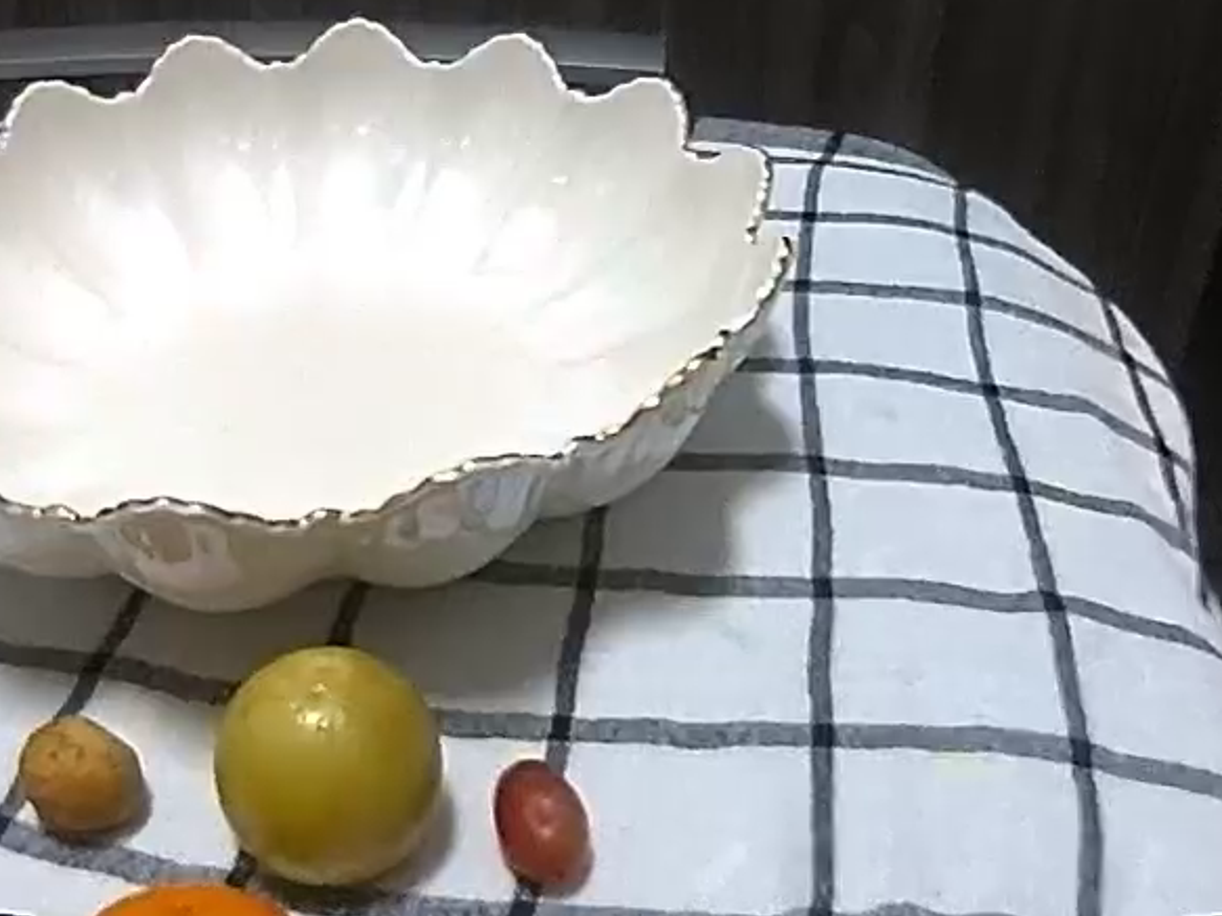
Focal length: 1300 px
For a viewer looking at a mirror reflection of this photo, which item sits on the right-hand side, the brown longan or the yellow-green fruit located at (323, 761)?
the brown longan

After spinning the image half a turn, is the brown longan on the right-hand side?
yes

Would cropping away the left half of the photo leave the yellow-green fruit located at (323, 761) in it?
no

